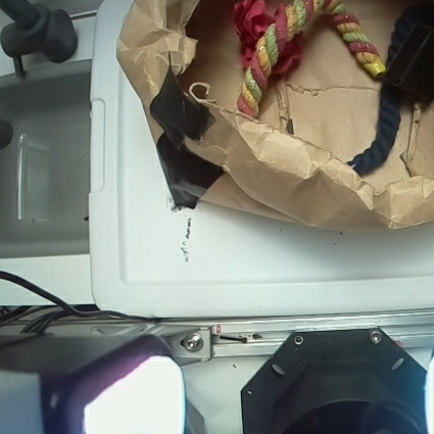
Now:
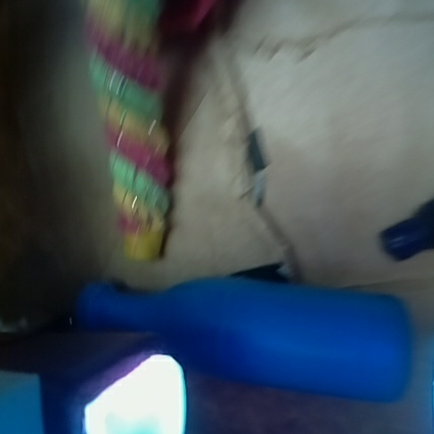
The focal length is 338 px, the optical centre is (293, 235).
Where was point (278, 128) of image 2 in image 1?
[300, 119]
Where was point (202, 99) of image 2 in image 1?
[272, 103]
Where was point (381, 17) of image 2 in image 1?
[345, 86]
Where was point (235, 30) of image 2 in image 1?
[289, 81]
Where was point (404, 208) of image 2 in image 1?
[349, 157]
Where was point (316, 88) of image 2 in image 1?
[317, 107]
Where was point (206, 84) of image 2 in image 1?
[274, 98]
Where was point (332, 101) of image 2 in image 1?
[323, 112]
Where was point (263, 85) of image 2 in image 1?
[297, 102]
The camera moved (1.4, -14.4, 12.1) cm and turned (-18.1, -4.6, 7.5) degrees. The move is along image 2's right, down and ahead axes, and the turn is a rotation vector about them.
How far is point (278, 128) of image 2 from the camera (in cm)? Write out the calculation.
Match in image 1: (300, 119)
Lens distortion: small
With the camera's turn undone = (300, 119) rotated by (18.1, 4.6, -7.5) degrees = (305, -22)
Shift in y = -22 − 128 = -150 px
Pixels from centre = -22 − 235 = -257 px
Depth = (focal length × move down − pixels from centre × move ahead) / shift = (338 × (-14.4) − (-257) × 12.1) / (-150) = (-4867.2 − (-3109.7)) / (-150) = -1757.5 / (-150) = 11.7 cm
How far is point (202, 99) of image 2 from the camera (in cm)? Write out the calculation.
Match in image 1: (272, 103)
Lens distortion: small
With the camera's turn undone = (272, 103) rotated by (18.1, 4.6, -7.5) degrees = (269, -38)
Shift in y = -38 − 99 = -137 px
Pixels from centre = -38 − 235 = -273 px
Depth = (focal length × move down − pixels from centre × move ahead) / shift = (338 × (-14.4) − (-273) × 12.1) / (-137) = (-4867.2 − (-3303.3)) / (-137) = -1563.9 / (-137) = 11.4 cm
